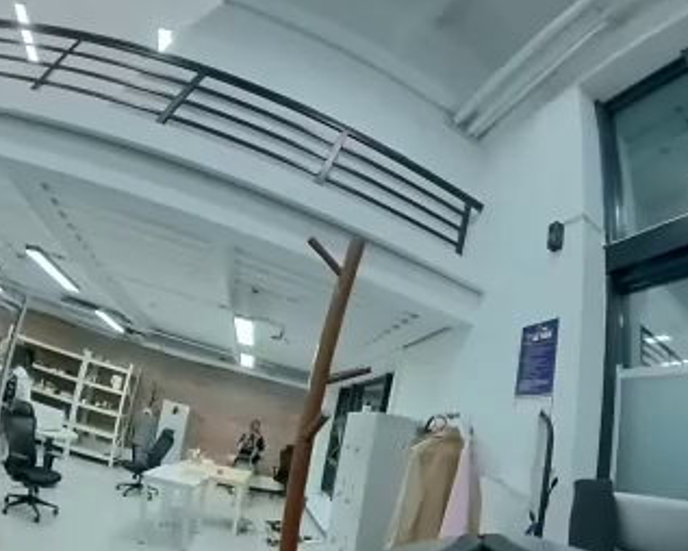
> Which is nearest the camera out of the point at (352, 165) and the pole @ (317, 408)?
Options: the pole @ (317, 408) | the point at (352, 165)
the pole @ (317, 408)
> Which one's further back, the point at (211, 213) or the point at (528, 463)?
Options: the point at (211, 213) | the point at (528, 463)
the point at (211, 213)
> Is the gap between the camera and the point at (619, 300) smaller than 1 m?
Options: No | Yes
No
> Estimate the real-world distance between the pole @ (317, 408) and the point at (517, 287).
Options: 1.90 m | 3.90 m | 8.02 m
1.90 m
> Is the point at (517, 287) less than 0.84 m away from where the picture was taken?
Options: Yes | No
No
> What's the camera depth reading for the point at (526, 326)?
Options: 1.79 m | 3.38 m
1.79 m
